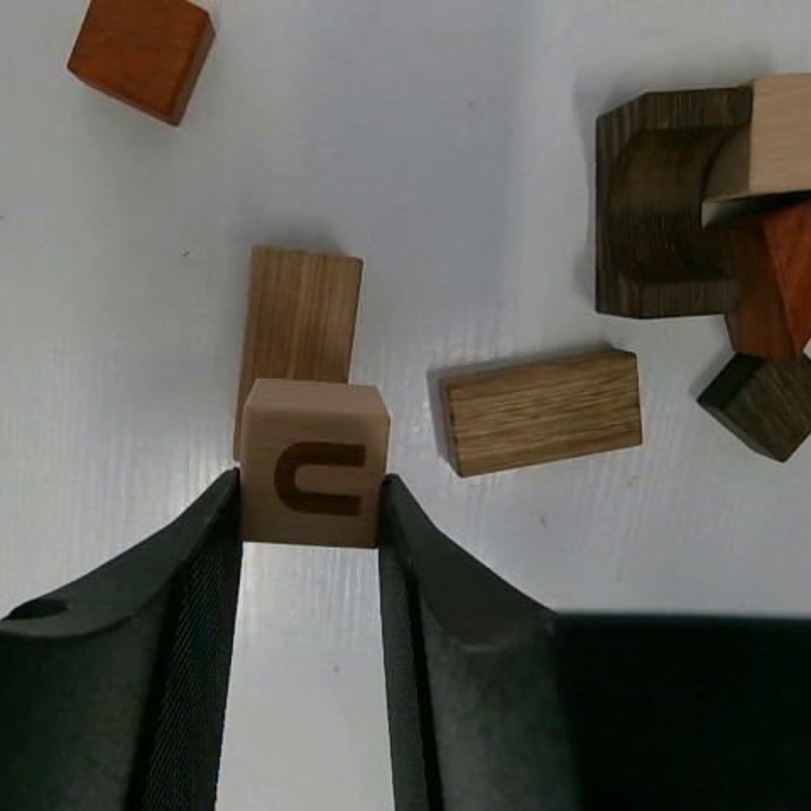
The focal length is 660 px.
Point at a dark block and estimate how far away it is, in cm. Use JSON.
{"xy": [771, 404], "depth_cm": 20.5}
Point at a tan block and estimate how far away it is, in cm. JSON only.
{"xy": [316, 438], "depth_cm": 13.3}
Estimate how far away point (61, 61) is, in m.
0.19
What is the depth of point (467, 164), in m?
0.20
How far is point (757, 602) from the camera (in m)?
0.23
